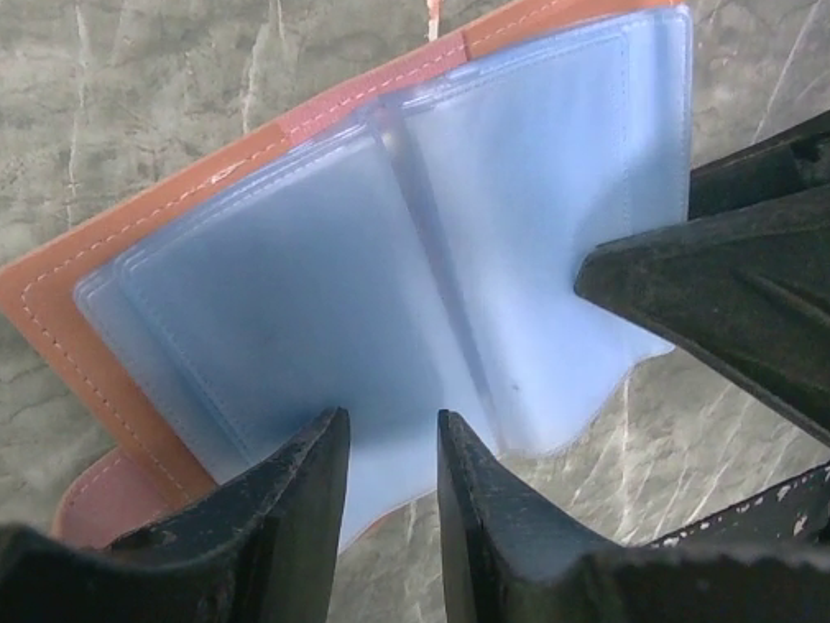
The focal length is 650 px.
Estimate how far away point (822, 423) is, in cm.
13.6
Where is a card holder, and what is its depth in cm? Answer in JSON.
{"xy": [382, 276], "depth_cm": 13.8}
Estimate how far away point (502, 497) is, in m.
0.092
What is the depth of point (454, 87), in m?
0.131
